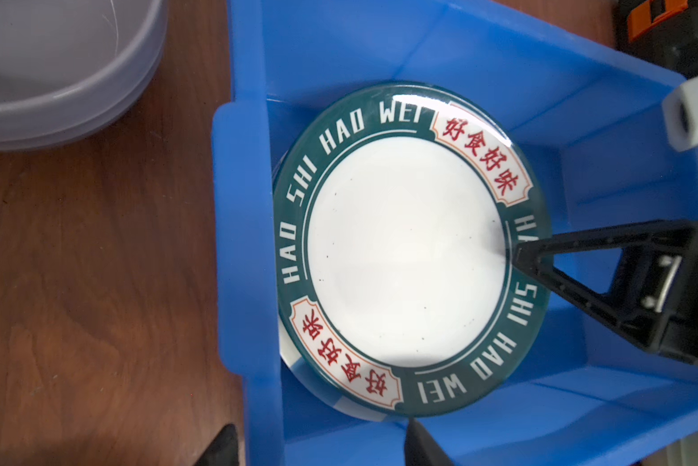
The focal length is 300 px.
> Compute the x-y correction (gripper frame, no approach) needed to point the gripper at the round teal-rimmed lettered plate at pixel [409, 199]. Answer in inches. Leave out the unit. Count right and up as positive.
2.5, 1.2
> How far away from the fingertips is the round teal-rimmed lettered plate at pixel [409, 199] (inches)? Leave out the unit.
6.3
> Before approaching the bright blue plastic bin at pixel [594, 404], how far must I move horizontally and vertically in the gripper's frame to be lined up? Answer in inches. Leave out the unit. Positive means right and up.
7.7, -3.6
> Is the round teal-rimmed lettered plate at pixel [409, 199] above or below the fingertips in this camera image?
above
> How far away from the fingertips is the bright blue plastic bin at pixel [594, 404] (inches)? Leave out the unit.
9.1
